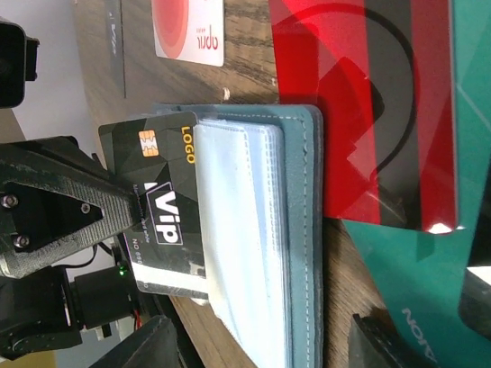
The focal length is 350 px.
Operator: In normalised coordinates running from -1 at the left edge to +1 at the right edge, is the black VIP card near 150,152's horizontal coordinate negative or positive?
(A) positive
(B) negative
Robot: (B) negative
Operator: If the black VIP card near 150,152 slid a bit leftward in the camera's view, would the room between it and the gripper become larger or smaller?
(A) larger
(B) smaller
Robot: (A) larger
